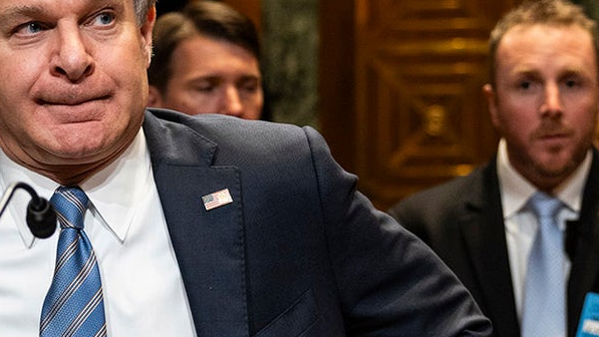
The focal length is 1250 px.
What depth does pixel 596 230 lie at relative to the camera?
2.90m

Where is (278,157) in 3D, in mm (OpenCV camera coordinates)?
(-34, -17, 2009)

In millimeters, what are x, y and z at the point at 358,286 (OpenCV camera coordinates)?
(94, 189, 2006)

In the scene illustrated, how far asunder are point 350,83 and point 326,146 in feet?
17.9

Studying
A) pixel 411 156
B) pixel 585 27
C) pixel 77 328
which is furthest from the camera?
pixel 411 156

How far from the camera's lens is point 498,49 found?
3.13 metres

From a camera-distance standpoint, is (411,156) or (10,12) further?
(411,156)

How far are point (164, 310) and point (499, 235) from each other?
1.20 metres

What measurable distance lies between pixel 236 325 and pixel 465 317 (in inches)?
15.3

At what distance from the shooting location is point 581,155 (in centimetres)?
300

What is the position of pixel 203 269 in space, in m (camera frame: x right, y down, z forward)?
(-0.15, 0.15, 1.90)

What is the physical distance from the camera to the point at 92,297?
1.81 metres

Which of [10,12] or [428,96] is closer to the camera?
[10,12]

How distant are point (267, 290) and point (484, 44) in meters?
5.63

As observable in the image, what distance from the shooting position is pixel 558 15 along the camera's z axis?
3087mm

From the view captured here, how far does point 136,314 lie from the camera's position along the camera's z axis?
190cm

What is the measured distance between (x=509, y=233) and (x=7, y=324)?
1440 mm

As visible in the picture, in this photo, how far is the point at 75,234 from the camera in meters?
1.87

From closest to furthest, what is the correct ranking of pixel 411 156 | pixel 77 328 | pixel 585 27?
pixel 77 328 < pixel 585 27 < pixel 411 156

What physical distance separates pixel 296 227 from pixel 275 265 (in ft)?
0.24

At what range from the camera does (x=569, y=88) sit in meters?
3.04

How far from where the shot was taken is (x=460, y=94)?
292 inches

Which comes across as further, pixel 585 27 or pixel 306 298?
pixel 585 27
